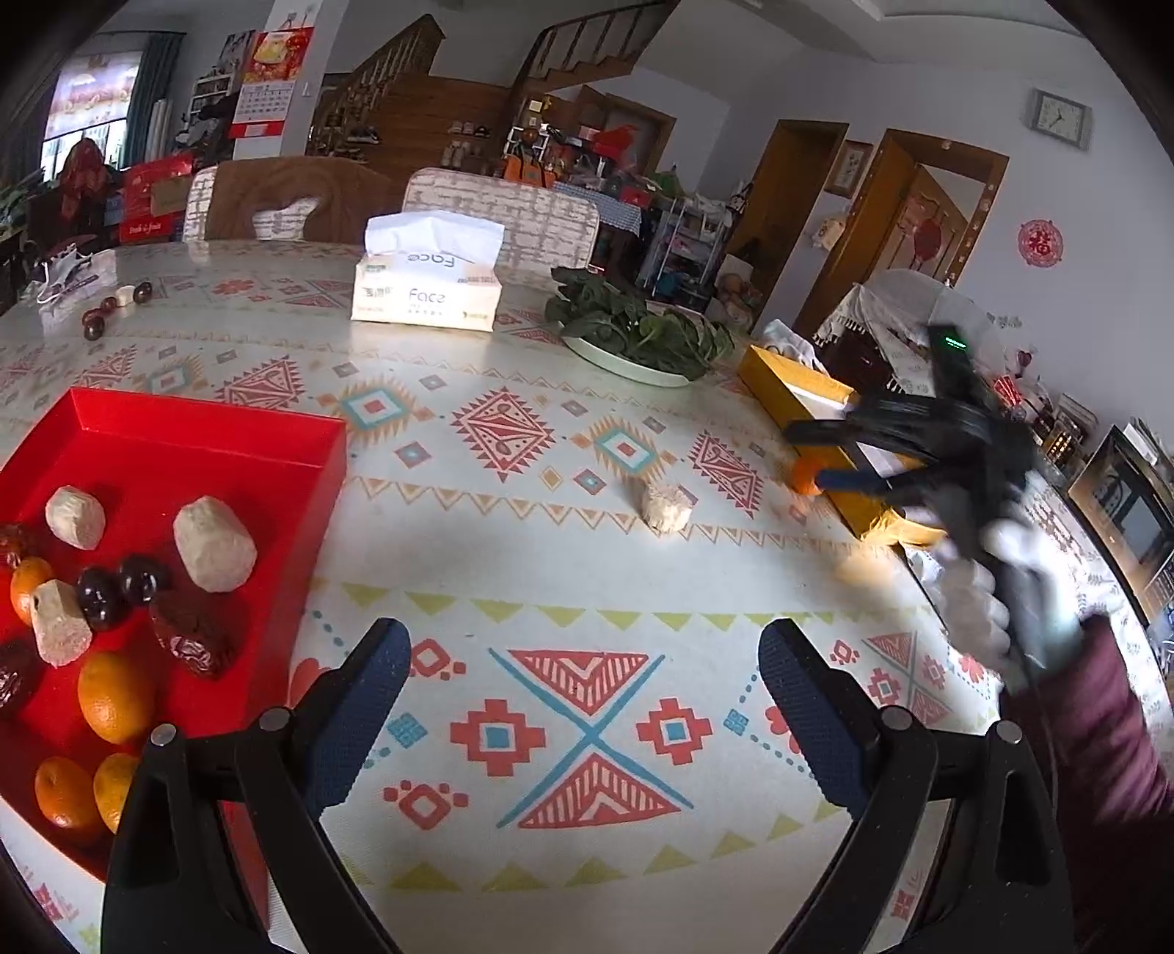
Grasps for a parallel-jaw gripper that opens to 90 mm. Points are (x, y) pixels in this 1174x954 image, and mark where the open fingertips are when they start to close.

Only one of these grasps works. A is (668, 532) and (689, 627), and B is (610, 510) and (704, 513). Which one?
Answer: B

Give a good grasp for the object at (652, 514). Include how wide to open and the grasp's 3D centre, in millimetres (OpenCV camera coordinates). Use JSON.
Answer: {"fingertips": [[626, 493], [697, 536]], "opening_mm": 53, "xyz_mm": [49, 13, 286]}

